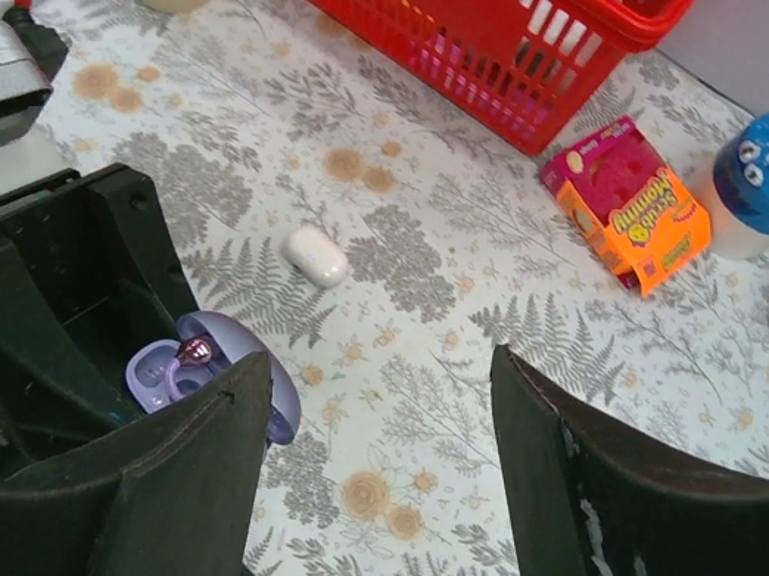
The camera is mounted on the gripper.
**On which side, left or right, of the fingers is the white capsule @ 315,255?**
left

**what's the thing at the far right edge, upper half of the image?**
a rounded blue and white object with a floral pattern

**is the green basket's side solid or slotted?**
slotted, but the basket is red, not green

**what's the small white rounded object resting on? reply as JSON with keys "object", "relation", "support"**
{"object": "small white rounded object", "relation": "on", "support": "floral-patterned surface"}

